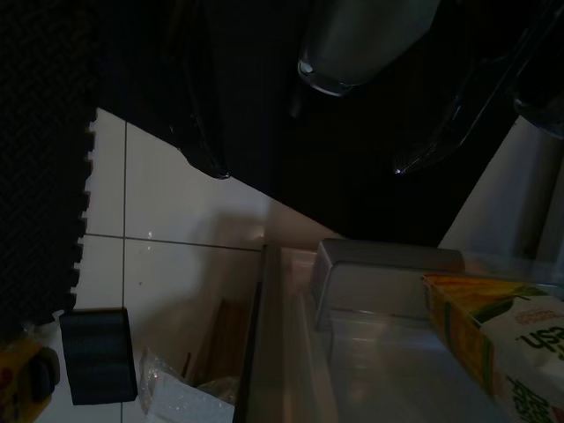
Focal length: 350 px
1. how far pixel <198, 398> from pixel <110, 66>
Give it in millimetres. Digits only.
588
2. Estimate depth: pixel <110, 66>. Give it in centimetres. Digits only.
63.7
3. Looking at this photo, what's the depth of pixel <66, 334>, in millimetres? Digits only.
720
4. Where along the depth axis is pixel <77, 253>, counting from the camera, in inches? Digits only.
27.6
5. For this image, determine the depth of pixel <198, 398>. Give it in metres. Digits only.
0.361
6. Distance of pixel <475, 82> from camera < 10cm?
Yes
